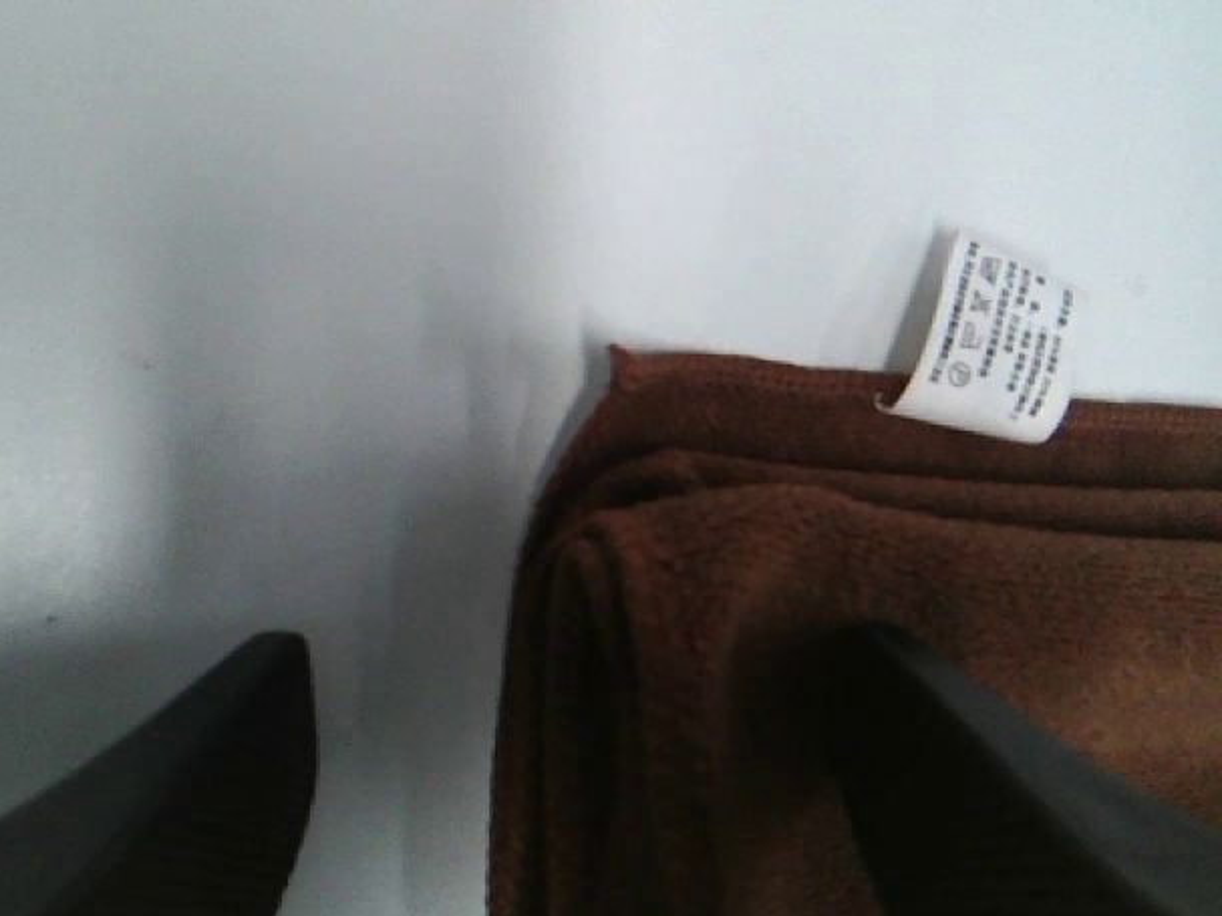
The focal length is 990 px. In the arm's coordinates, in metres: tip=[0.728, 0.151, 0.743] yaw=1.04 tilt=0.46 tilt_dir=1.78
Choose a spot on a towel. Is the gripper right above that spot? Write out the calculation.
Towel: at (735, 512)
Going straight down, the gripper lands at: (573, 700)
Error right in the picture ≈ 0.018 m
Error up in the picture ≈ 0.023 m
Picture right, in the arm's axes = (cos(yaw), sin(yaw)) = (cos(1.04), sin(1.04)) = (0.506, 0.862)
Picture up, in the arm's axes = (-sin(yaw), cos(yaw)) = (-0.862, 0.506)
Move = error right · picture right + error up · picture up = 0.018 · (0.506, 0.862) + 0.023 · (-0.862, 0.506) = (-0.011, 0.027) m
Target = tip + move = (0.728, 0.151) + (-0.011, 0.027) = (0.717, 0.178) m
Distance to move = √((-0.011)² + 0.027²) = 0.029 m
Lined up (within 0.02 m)? 0.029 ≥ 0.02, so no
